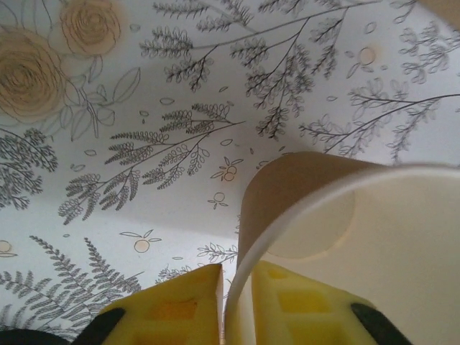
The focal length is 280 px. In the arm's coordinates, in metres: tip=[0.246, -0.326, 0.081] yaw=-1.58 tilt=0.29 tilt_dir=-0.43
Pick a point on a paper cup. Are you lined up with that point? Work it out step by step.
Paper cup: pixel (337, 238)
Where the gripper would land: (222, 211)
Gap right in the picture ~ 0.065 m
Gap up in the picture ~ -0.016 m
Picture right, in the arm's axes = (cos(yaw), sin(yaw)) = (cos(-1.58), sin(-1.58)) = (-0.009, -1.000)
Picture up, in the arm's axes = (-sin(yaw), cos(yaw)) = (1.000, -0.009)
Move = gap right * picture right + gap up * picture up = 0.065 * (-0.009, -1.000) + (-0.016) * (1.000, -0.009) = (-0.017, -0.065) m
Goal = tip + move = (0.246, -0.326) + (-0.017, -0.065) = (0.229, -0.391) m
Distance to move = sqrt((-0.017)**2 + (-0.065)**2) = 0.067 m
Lined up (within 0.02 m)? 0.067 >= 0.02, so no
